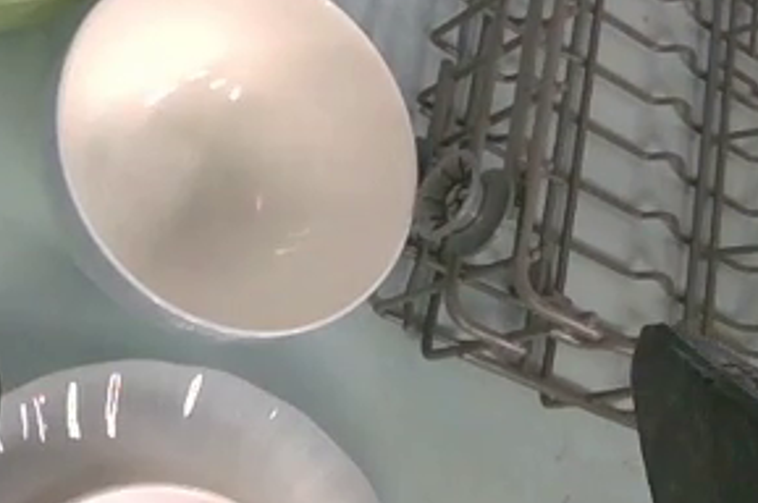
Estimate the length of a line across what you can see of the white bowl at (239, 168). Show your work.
Actual span ≈ 11.2 cm
Edges: (56, 148), (413, 148)
Span in pixels = 413 - 56 = 357 px
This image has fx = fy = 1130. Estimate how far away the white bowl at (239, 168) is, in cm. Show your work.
Depth = focal length * actual span / span in pixels = 1130 * 11.2 / 357 = 35.5 cm
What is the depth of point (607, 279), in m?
0.475
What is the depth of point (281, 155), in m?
0.381
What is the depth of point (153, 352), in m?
0.365
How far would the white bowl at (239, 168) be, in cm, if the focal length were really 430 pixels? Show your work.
Depth = focal length * actual span / span in pixels = 430 * 11.2 / 357 = 13.5 cm
